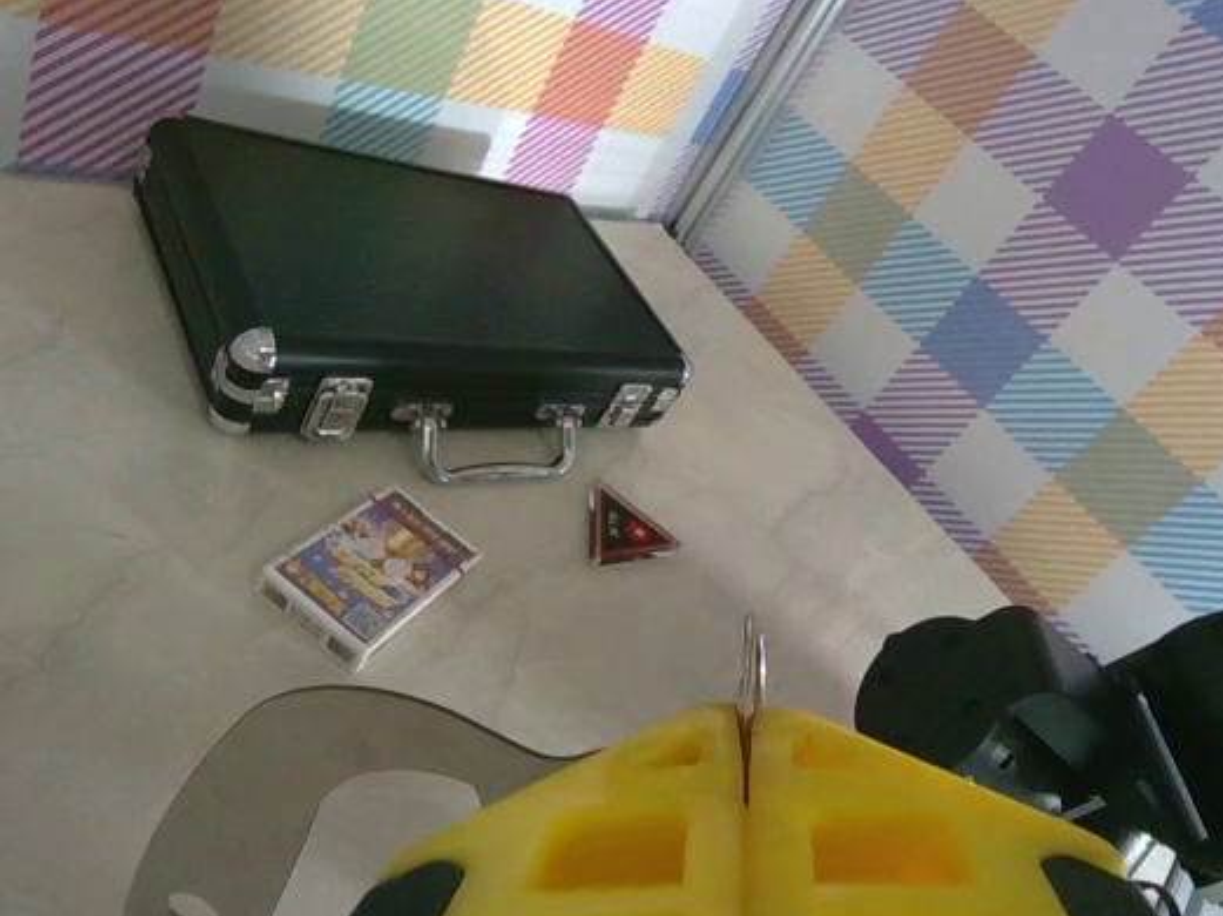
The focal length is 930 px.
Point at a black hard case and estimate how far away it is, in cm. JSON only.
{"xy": [315, 261], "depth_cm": 49.1}
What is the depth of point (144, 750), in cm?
33.6
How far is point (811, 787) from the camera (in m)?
0.074
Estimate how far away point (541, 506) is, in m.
0.549
